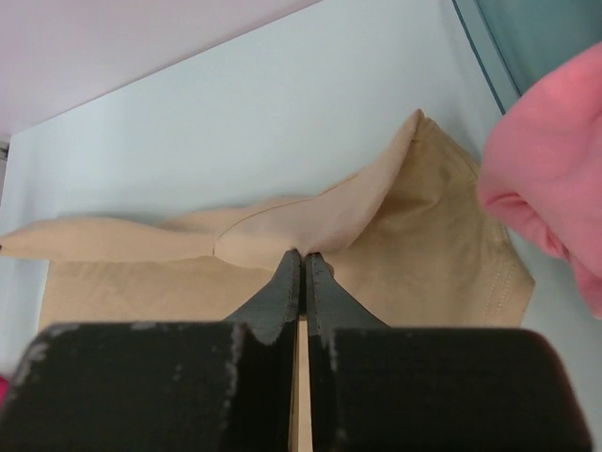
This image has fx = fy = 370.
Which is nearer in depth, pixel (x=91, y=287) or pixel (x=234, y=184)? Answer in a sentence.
Pixel (x=91, y=287) and pixel (x=234, y=184) differ in depth, and the closer of them is pixel (x=234, y=184).

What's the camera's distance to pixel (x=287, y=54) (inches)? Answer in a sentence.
Pixel (x=287, y=54) lies at roughly 16 inches from the camera.

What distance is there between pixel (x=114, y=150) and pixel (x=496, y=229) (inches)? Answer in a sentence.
In the real scene, pixel (x=114, y=150) and pixel (x=496, y=229) are separated by 20 inches, point to point.

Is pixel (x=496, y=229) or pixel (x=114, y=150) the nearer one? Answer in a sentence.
Of the two, pixel (x=496, y=229) and pixel (x=114, y=150), the one nearest the camera is pixel (x=496, y=229).

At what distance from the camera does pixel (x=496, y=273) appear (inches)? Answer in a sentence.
Pixel (x=496, y=273) has a depth from the camera of 10 inches.

